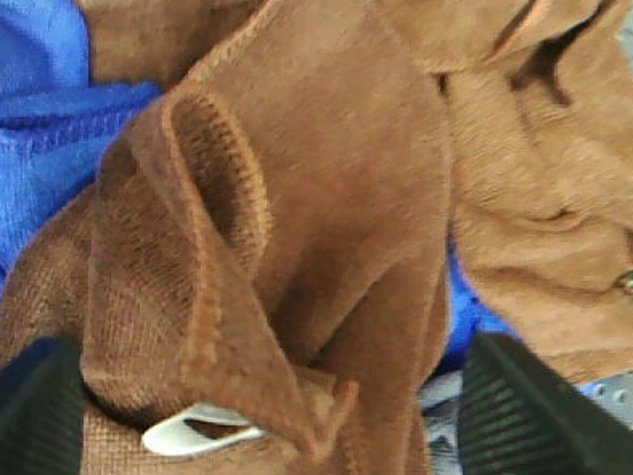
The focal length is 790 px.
**Question:** At what distance from the camera does the spot at pixel (x=138, y=71) appear, in centimetres? Just the number.
**Answer:** 23.0

**Question:** At what distance from the camera does the spot at pixel (x=301, y=262) appear, in centimetres? Just the number.
**Answer:** 21.4

**Question:** At what distance from the camera does the spot at pixel (x=455, y=82) appear, in centimetres? Just the number.
**Answer:** 25.9

**Question:** At what distance from the camera does the spot at pixel (x=267, y=215) appear, in centimetres? Just the number.
**Answer:** 19.8

